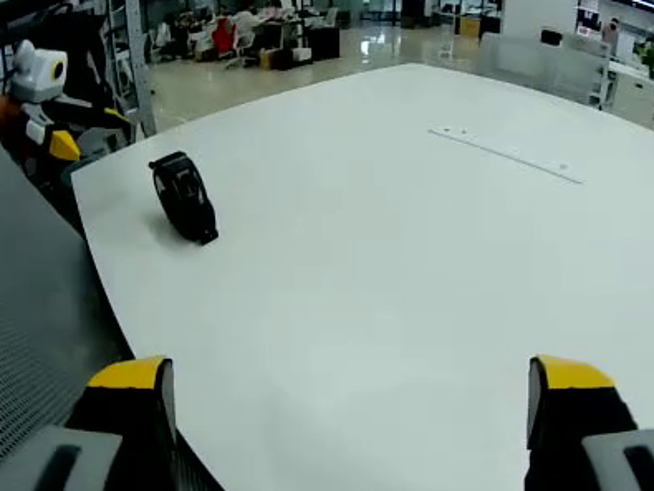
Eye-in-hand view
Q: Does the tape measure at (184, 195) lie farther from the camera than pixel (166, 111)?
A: No
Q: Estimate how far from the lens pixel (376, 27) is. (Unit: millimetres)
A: About 4866 mm
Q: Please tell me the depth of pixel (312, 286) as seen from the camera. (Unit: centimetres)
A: About 32 cm
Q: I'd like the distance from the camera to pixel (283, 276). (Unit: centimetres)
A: About 33 cm
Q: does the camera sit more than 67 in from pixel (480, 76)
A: No
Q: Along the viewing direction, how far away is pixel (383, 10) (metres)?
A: About 4.88 m
